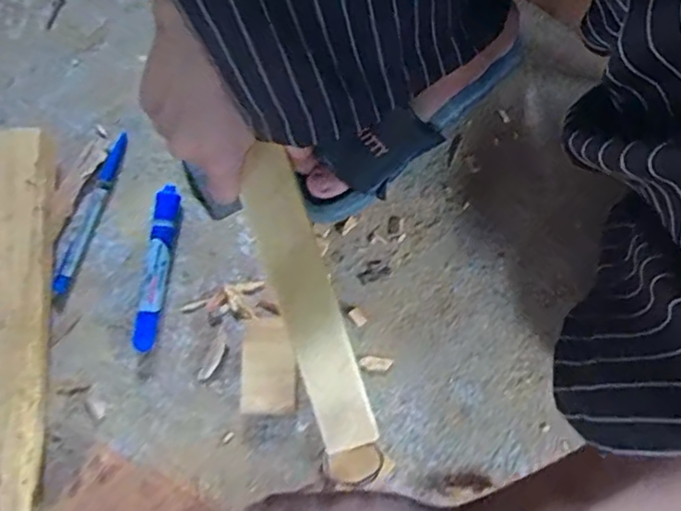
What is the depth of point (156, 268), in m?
0.510
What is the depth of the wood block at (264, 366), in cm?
49.8
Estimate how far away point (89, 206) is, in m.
0.542
